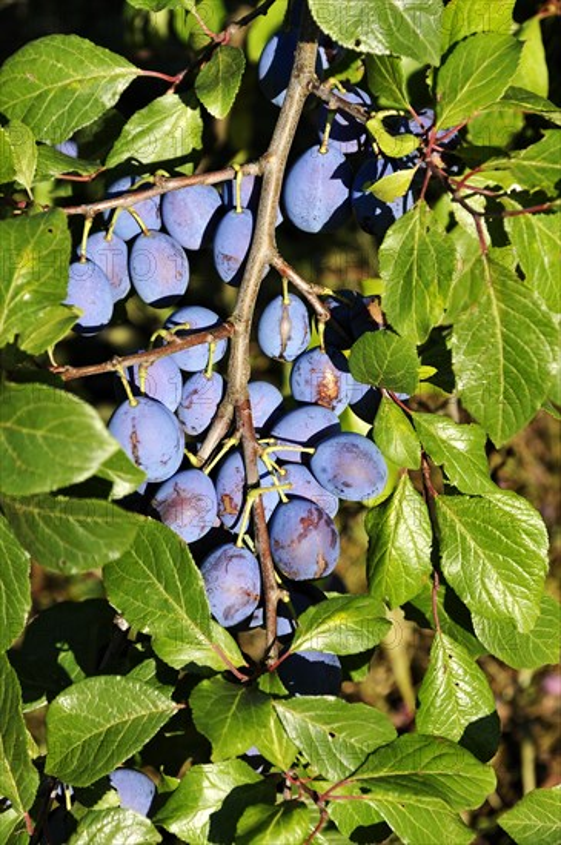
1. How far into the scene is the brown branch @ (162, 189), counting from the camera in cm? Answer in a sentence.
From where the picture was taken, the brown branch @ (162, 189) is about 58.1 cm away.
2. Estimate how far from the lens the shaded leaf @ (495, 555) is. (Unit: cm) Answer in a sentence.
Measured from the camera, the shaded leaf @ (495, 555) is 58.1 cm away.
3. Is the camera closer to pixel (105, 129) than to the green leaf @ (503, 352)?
no
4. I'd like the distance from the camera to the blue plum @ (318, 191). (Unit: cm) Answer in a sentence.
The z-distance from the camera to the blue plum @ (318, 191) is 61.5 cm.
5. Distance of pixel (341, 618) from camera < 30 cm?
no
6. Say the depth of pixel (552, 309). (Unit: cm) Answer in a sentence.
The camera is separated from pixel (552, 309) by 55.2 cm.
